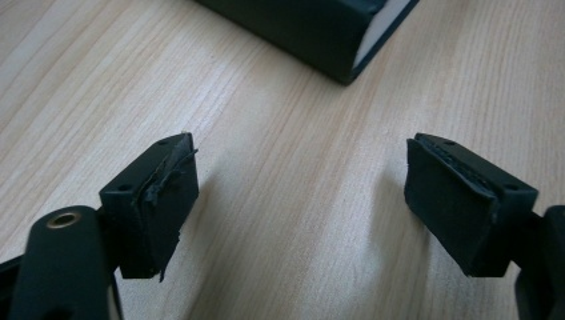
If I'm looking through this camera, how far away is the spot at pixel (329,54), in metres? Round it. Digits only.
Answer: 0.11
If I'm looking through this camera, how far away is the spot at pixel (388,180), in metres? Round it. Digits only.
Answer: 0.11
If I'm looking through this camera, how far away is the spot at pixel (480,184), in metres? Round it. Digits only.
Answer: 0.07
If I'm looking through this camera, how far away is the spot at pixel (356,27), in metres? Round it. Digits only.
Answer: 0.10
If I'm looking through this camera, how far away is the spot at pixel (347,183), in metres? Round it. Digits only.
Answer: 0.10
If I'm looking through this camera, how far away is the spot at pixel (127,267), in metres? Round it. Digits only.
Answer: 0.07
